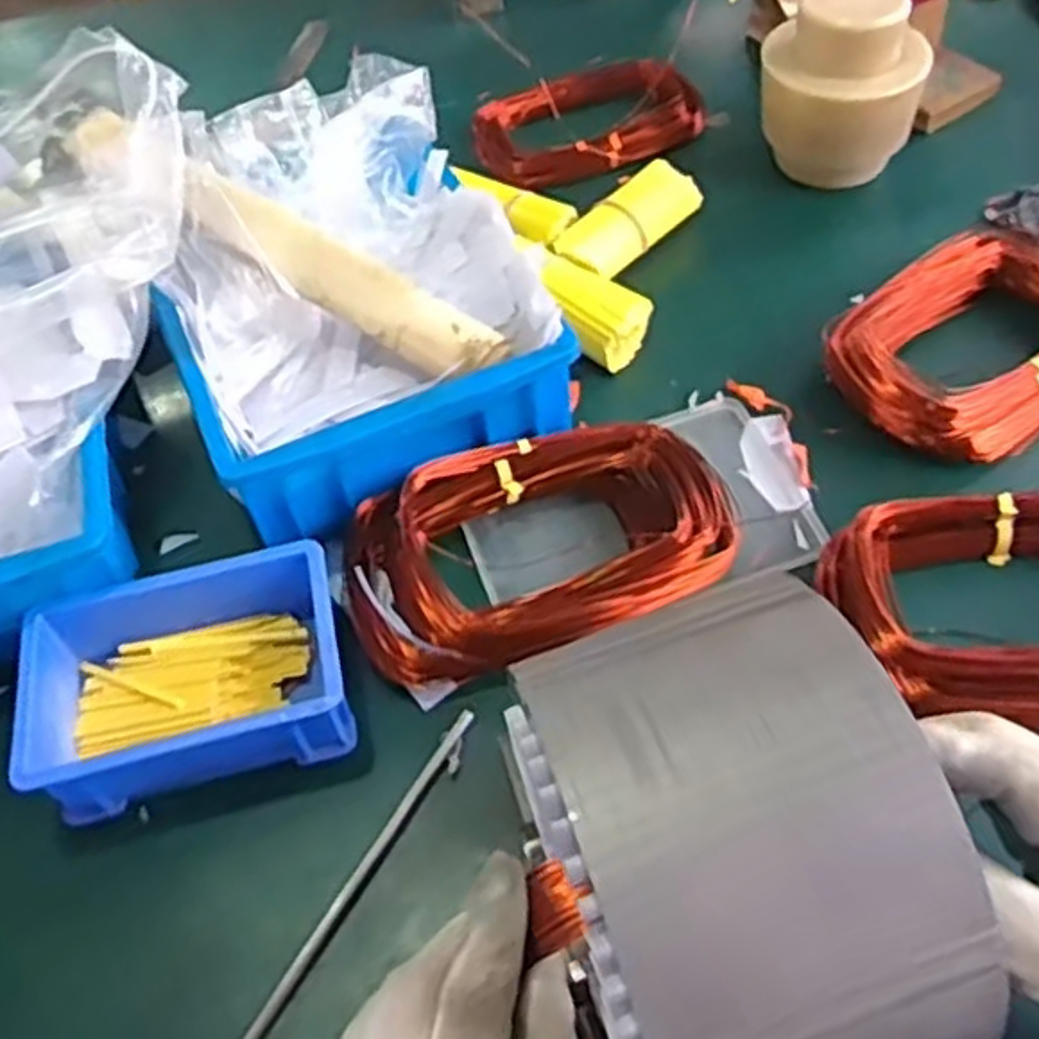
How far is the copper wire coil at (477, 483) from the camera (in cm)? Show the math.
Endpoints: (347, 615), (719, 475)
Physical size ~ 21.0 cm
Size in pixels = sqrt((719 - 347)**2 + (615 - 475)**2) = 397 px
Focal length ~ 1050 px
Distance = focal length * physical size / size in pixels = 1050 * 21.0 / 397 = 55.5 cm
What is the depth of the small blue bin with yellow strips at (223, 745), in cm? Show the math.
Endpoints: (11, 735), (339, 646)
Physical size ~ 16.6 cm
Size in pixels = sqrt((339 - 11)**2 + (735 - 646)**2) = 340 px
Distance = focal length * physical size / size in pixels = 1050 * 16.6 / 340 = 51.3 cm
